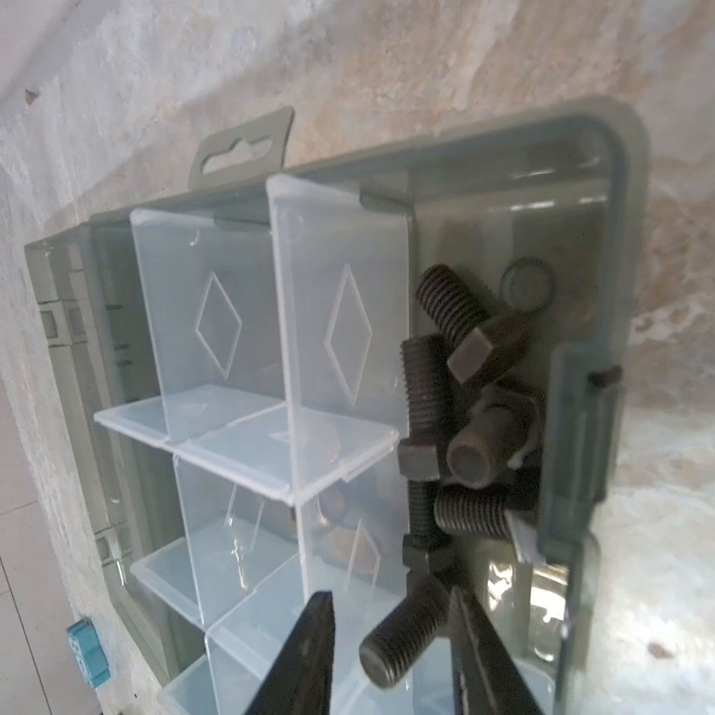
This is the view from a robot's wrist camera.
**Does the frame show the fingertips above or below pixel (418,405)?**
below

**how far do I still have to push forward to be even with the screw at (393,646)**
13 millimeters

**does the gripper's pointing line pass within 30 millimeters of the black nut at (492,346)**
no

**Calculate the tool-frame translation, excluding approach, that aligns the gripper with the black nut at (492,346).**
right 27 millimeters, up 50 millimeters

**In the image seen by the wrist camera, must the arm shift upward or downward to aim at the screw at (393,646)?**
down

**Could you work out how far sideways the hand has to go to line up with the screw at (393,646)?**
right 2 millimeters

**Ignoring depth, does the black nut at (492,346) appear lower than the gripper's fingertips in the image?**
no

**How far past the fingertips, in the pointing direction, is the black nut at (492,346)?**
33 millimeters

